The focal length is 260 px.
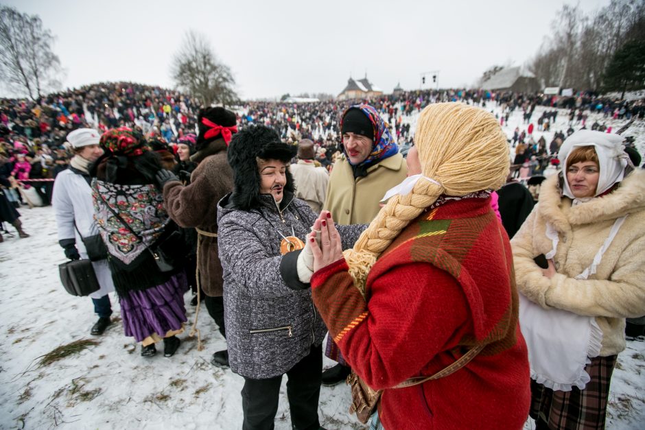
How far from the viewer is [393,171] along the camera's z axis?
7.32 ft

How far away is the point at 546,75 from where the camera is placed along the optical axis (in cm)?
3497

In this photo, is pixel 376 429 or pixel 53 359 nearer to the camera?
pixel 376 429

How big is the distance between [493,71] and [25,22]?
232 ft

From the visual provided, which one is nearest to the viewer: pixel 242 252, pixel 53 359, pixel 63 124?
pixel 242 252

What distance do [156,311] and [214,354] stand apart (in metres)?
0.75

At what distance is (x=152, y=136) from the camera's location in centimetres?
1320

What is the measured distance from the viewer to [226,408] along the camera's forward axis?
2225mm

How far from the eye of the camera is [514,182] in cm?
262

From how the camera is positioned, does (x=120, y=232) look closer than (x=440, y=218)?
No

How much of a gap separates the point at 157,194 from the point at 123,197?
260 mm

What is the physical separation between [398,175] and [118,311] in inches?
162

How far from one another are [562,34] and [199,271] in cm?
3937

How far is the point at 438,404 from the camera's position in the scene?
3.20 feet

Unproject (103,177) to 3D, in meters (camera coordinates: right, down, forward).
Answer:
(-1.92, -0.33, 2.25)

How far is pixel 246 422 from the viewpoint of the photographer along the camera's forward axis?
1.66m

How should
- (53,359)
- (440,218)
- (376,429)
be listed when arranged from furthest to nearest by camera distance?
(53,359)
(376,429)
(440,218)

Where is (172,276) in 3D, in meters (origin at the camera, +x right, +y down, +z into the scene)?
(-1.61, 0.65, 2.75)

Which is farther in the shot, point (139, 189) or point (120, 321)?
point (120, 321)

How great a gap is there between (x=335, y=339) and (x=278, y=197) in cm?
91

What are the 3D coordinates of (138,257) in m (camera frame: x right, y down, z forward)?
(-1.73, 0.40, 2.41)

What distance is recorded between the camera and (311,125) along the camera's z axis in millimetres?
25984

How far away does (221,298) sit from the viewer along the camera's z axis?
2.47m
